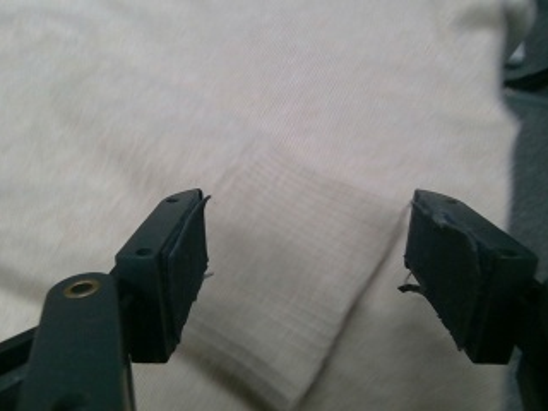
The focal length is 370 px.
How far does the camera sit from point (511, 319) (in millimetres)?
69

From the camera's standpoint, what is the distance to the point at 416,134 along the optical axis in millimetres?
157

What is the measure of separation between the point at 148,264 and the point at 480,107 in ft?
0.53

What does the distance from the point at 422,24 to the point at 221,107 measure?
12.3 cm

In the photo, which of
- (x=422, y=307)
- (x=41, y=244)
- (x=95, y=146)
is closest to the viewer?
(x=422, y=307)

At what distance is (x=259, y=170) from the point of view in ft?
0.50

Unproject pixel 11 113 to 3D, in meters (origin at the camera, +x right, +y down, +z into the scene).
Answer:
(-0.131, -0.046, 0.185)

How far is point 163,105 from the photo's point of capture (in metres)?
0.18

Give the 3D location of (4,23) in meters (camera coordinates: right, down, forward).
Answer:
(-0.174, -0.118, 0.240)

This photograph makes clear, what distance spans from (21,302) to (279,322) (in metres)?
0.09

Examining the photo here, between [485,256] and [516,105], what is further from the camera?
[516,105]

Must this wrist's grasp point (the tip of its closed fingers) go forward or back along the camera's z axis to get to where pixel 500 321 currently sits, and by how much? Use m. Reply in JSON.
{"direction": "back", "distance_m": 0.043}

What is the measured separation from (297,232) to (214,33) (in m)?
0.14

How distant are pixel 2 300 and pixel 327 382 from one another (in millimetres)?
113

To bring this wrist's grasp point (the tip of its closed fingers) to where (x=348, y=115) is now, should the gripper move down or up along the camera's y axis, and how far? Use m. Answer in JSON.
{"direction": "up", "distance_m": 0.047}

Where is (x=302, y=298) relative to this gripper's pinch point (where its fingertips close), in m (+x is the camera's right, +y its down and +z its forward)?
(-0.001, 0.024, 0.008)

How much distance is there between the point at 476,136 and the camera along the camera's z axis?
15.3cm

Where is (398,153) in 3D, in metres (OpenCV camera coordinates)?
(0.051, -0.021, 0.152)

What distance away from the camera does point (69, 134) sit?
17.4cm

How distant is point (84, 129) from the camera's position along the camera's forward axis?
0.575ft

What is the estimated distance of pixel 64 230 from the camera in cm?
14.3

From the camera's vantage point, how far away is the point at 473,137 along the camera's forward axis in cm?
15.2

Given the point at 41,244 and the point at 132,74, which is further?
the point at 132,74

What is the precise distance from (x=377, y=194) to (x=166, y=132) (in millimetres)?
97

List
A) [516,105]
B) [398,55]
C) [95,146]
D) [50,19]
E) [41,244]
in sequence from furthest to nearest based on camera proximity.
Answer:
[516,105] → [50,19] → [398,55] → [95,146] → [41,244]

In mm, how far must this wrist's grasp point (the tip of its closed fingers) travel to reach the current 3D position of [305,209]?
28

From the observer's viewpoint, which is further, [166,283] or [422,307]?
[422,307]
